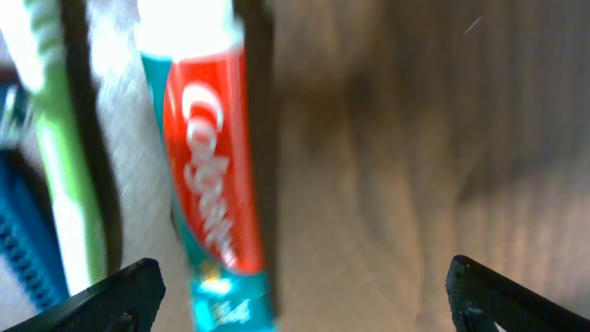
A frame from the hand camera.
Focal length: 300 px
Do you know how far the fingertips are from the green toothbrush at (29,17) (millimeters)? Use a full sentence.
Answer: The straight-line distance between the gripper tips and the green toothbrush at (29,17) is 89 millimeters.
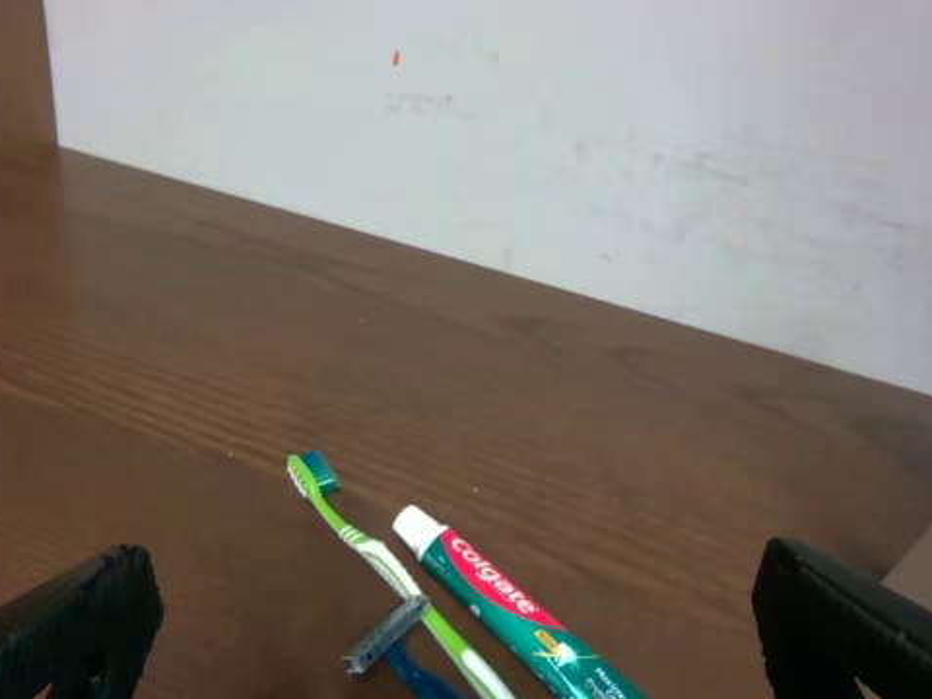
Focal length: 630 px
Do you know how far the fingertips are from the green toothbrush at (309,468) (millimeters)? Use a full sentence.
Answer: The straight-line distance between the gripper tips and the green toothbrush at (309,468) is 246 millimeters.
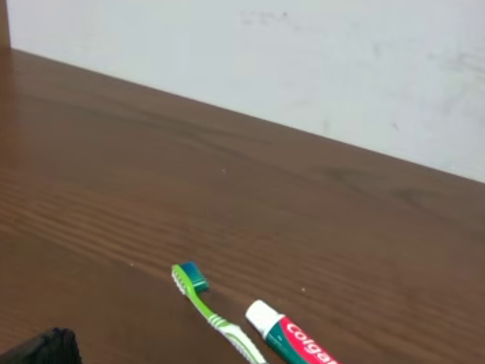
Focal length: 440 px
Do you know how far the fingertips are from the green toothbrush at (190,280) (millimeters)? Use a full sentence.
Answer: The straight-line distance between the gripper tips and the green toothbrush at (190,280) is 243 millimeters.
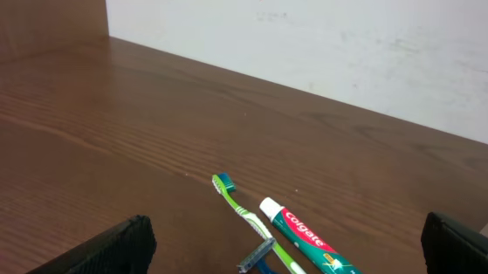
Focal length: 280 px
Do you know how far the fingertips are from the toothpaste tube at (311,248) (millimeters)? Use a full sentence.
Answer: The straight-line distance between the gripper tips and the toothpaste tube at (311,248) is 194 millimeters.
